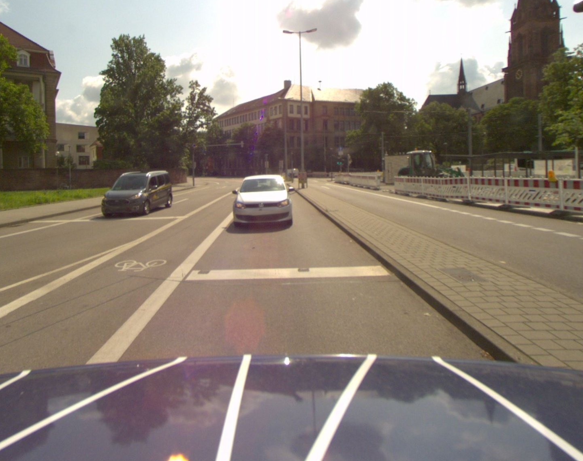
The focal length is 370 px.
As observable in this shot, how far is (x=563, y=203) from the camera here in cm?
1200

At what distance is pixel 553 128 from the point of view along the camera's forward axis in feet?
61.1

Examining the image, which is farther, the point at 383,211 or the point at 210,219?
the point at 383,211

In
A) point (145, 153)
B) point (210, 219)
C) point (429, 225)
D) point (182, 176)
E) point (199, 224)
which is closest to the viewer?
point (429, 225)

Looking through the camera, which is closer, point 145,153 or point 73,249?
point 73,249

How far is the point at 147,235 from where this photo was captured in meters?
10.2

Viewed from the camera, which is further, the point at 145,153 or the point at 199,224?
the point at 145,153

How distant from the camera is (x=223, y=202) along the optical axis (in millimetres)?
19972

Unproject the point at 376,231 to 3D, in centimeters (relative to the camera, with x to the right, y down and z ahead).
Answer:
(195, -1, 918)

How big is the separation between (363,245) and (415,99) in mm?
82171

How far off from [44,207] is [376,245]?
18.0m

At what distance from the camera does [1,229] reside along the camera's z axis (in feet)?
38.4

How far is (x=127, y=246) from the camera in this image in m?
8.69

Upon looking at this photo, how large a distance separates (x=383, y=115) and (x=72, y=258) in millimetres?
79900

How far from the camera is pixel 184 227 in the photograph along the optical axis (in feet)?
38.0

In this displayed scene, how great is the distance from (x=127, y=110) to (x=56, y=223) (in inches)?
1718

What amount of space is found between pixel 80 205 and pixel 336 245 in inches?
648

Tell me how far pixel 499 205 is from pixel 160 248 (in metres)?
12.4

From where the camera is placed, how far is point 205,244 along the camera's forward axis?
342 inches

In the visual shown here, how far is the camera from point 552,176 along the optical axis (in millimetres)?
32244

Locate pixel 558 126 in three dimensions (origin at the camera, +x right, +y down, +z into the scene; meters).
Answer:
(12.46, -5.02, 18.58)

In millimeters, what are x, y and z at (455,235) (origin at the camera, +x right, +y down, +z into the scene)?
(3853, 57, 9540)

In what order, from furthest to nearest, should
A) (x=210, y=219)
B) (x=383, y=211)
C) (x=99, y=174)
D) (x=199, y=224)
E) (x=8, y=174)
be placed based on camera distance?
(x=99, y=174) → (x=8, y=174) → (x=383, y=211) → (x=210, y=219) → (x=199, y=224)
